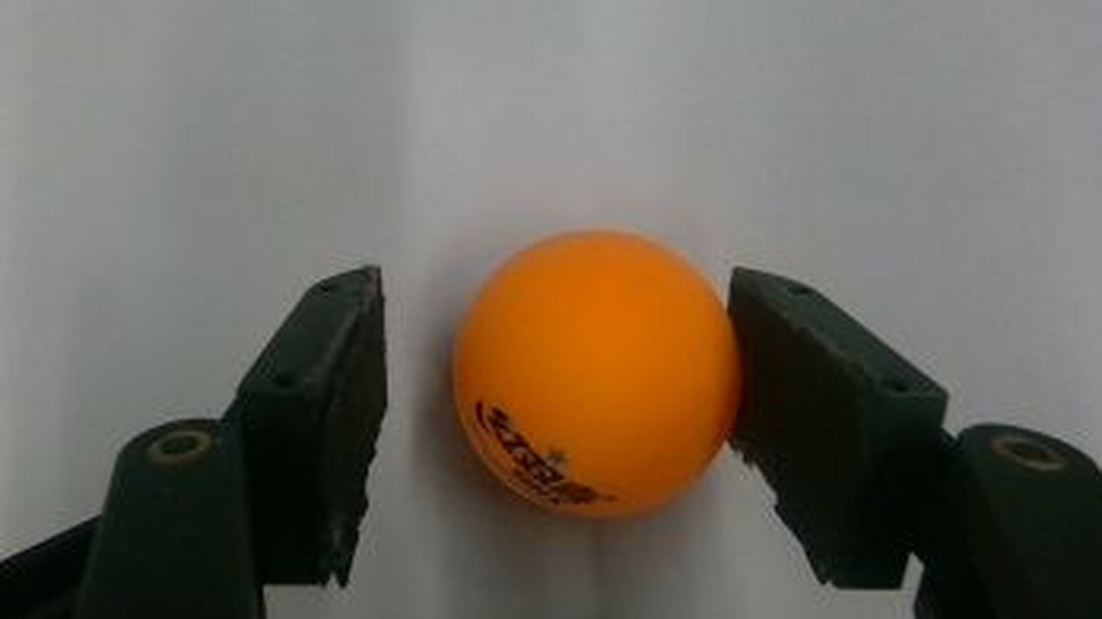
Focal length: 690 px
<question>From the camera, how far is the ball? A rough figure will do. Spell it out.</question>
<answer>Eight centimetres</answer>
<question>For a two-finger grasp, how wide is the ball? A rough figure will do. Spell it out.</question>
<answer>Four centimetres</answer>
